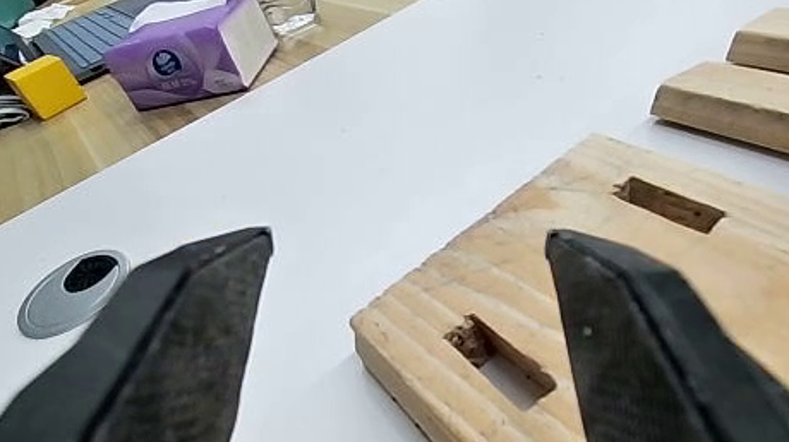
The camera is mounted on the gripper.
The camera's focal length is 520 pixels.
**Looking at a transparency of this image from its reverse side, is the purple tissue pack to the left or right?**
right

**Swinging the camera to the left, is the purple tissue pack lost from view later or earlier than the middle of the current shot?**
later

